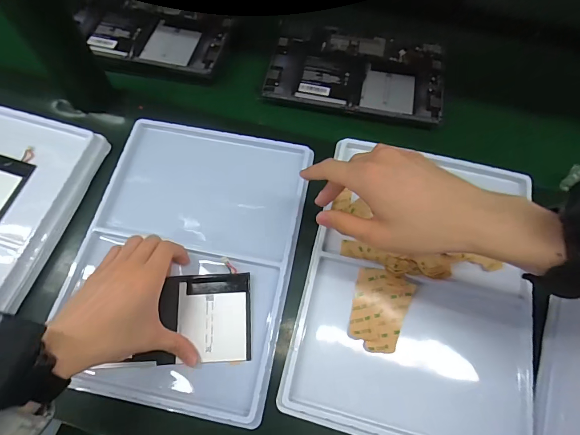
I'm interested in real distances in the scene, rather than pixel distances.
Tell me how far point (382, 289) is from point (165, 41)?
1.573 ft

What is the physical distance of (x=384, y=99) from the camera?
496 mm

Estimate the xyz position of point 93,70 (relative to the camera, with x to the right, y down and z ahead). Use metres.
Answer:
(-0.261, -0.195, 0.457)

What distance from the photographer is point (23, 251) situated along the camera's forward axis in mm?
377

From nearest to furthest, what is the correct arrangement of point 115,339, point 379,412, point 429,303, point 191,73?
point 115,339
point 379,412
point 429,303
point 191,73

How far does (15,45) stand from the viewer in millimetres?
551

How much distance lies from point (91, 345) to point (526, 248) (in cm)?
33.2

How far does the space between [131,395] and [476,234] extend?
1.125ft

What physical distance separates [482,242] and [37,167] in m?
0.49

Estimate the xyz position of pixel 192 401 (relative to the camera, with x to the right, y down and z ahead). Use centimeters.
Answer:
(-9.6, 18.3, 33.9)

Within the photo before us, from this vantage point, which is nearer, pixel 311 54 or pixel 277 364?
pixel 277 364

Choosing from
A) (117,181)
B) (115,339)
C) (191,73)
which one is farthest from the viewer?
(191,73)

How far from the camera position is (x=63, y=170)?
0.43 m

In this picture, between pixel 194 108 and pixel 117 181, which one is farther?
pixel 194 108

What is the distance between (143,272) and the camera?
0.32 meters

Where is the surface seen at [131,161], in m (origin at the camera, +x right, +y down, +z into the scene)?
(-0.203, -0.072, 0.442)

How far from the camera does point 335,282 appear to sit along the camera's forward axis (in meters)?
0.38

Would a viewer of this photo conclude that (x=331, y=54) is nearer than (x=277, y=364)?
No

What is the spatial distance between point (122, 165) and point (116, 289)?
0.20 meters

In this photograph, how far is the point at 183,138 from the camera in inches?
18.28

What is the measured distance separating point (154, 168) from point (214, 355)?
248 millimetres

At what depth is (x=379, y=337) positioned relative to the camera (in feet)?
1.18

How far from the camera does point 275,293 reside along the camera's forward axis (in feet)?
1.25
